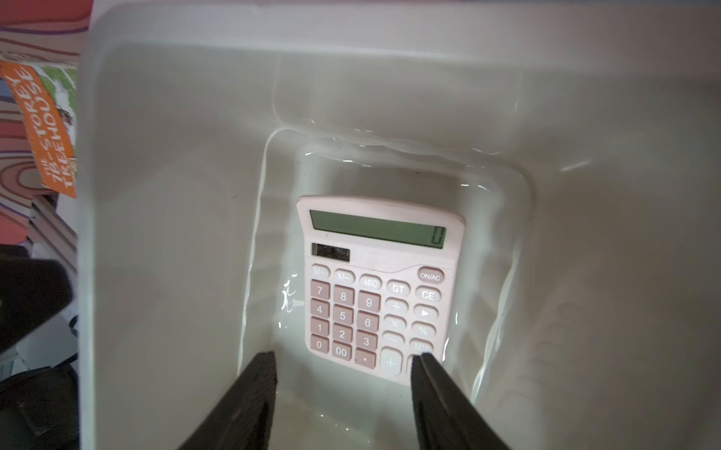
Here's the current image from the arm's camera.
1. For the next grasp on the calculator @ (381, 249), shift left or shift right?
right
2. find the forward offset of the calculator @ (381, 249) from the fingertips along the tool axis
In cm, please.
9.3 cm
